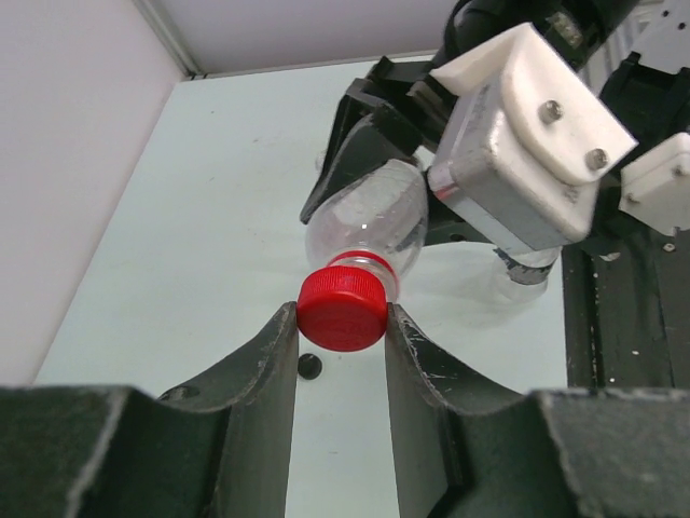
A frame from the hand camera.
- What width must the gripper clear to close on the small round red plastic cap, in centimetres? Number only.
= 3.0
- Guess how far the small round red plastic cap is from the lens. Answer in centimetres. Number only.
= 13.7
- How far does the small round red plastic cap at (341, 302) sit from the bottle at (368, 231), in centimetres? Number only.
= 5.6
